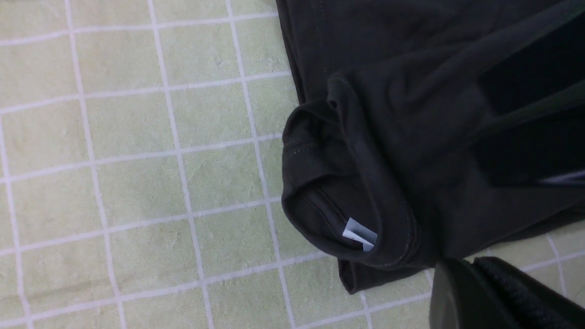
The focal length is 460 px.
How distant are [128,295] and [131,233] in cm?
3.5

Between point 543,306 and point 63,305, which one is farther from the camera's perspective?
point 63,305

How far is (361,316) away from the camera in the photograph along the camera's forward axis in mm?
286

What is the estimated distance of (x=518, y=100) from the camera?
195 mm

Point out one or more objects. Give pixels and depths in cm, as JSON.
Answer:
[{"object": "shirt", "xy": [399, 141], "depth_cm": 27.5}, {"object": "small white neck label", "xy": [358, 234], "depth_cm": 26.3}]

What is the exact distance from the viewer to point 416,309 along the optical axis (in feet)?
0.967

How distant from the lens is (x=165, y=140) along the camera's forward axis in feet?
0.910

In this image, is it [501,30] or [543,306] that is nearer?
[543,306]

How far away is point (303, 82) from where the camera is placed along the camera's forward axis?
29.2 cm

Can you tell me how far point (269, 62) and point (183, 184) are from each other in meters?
0.095

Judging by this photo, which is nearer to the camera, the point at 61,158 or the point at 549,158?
the point at 549,158

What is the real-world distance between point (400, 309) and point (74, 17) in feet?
0.881

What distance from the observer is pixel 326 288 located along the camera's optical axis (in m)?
0.284

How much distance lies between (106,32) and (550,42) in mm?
235

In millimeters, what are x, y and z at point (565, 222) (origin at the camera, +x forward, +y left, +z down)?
(318, -190, 41)

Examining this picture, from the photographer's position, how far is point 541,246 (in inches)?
12.59

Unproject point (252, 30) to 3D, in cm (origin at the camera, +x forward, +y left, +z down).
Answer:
(29.7, 2.6, -8.6)

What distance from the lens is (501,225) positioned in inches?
11.22
